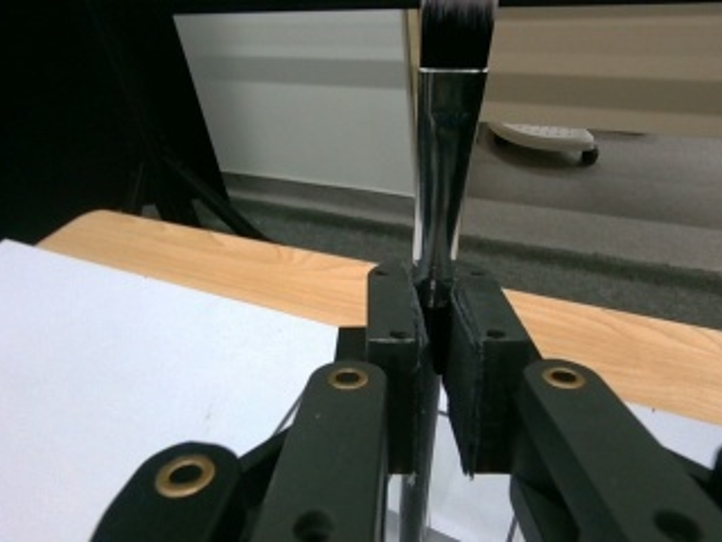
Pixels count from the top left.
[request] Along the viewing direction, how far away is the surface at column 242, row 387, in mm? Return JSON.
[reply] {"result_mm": 326}
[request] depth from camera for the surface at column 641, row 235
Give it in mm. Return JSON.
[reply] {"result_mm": 1355}
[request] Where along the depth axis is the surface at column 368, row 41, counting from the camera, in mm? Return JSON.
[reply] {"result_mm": 1282}
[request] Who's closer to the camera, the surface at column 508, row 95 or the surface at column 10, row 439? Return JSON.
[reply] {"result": "surface at column 10, row 439"}
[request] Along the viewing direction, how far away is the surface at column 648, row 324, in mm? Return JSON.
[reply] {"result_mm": 341}
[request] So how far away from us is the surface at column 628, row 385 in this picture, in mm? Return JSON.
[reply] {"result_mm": 306}
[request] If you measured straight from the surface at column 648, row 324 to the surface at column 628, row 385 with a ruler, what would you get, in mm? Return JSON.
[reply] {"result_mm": 61}
